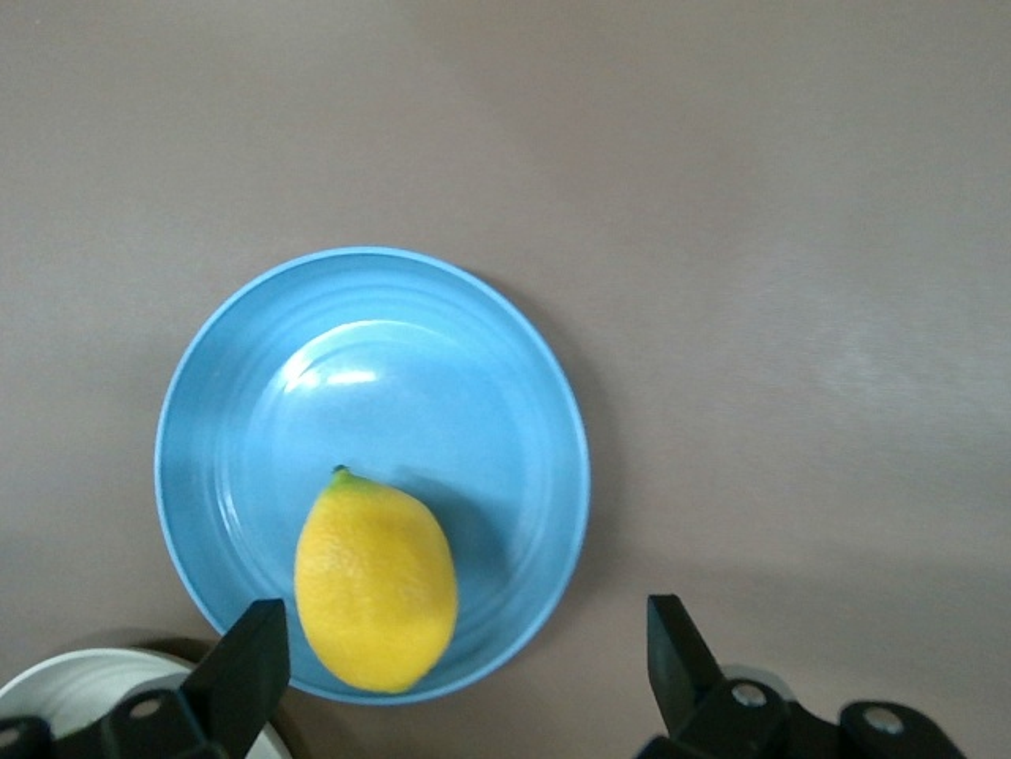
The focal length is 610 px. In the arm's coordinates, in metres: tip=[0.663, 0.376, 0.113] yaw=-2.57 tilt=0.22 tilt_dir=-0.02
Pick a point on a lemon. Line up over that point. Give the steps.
Lemon: pixel (373, 562)
Going straight down, the gripper lands at: (525, 523)
Gap right in the picture: about -0.048 m
Gap up in the picture: about -0.004 m
Picture right, in the arm's axes = (cos(yaw), sin(yaw)) = (cos(-2.57), sin(-2.57)) = (-0.841, -0.541)
Picture up, in the arm's axes = (-sin(yaw), cos(yaw)) = (0.541, -0.841)
Move = gap right * picture right + gap up * picture up = -0.048 * (-0.841, -0.541) + (-0.004) * (0.541, -0.841) = (0.038, 0.029) m
Target = tip + move = (0.663, 0.376) + (0.038, 0.029) = (0.701, 0.405) m
Length of the move = sqrt(0.038^2 + 0.029^2) = 0.048 m
Lined up already (within 0.02 m)? 0.048 >= 0.02, so no
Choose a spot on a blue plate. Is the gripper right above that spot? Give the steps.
Blue plate: pixel (381, 362)
Going straight down, the gripper lands at: (525, 523)
Gap right in the picture: about -0.067 m
Gap up in the picture: about 0.070 m
Picture right, in the arm's axes = (cos(yaw), sin(yaw)) = (cos(-2.57), sin(-2.57)) = (-0.841, -0.541)
Picture up, in the arm's axes = (-sin(yaw), cos(yaw)) = (0.541, -0.841)
Move = gap right * picture right + gap up * picture up = -0.067 * (-0.841, -0.541) + 0.070 * (0.541, -0.841) = (0.094, -0.023) m
Target = tip + move = (0.663, 0.376) + (0.094, -0.023) = (0.757, 0.353) m
Length of the move = sqrt(0.094^2 + (-0.023)^2) = 0.097 m
Lined up (within 0.02 m)? 0.097 >= 0.02, so no
